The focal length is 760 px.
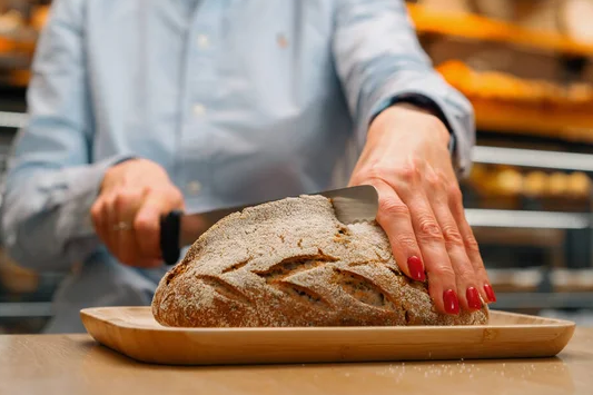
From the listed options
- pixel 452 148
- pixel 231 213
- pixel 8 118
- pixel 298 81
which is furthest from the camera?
pixel 8 118

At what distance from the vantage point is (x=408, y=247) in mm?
786

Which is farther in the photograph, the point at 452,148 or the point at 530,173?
the point at 530,173

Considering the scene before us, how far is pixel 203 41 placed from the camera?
57.3 inches

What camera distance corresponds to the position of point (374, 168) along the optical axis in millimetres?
890

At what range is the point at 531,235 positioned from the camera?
3.84 metres

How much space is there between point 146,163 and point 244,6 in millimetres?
420

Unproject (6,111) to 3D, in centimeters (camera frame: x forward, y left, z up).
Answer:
(301, 114, 34)

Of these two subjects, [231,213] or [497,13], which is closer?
[231,213]

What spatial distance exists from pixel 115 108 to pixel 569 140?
309 centimetres

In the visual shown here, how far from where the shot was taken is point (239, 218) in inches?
32.3

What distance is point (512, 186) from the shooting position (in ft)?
12.4

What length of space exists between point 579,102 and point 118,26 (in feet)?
10.7

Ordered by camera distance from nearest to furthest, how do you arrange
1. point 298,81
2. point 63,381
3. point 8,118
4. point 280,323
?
1. point 63,381
2. point 280,323
3. point 298,81
4. point 8,118

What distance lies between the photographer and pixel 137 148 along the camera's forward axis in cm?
144

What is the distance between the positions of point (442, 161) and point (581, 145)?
131 inches

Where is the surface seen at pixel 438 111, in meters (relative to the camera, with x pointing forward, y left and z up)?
(1.10, -0.21, 0.12)

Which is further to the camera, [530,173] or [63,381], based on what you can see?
[530,173]

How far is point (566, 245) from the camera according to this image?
394 centimetres

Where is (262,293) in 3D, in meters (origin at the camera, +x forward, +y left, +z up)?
(0.73, 0.03, -0.09)

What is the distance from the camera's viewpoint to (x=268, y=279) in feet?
2.43

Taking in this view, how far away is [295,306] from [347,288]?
0.18 ft

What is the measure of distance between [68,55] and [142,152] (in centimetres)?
27
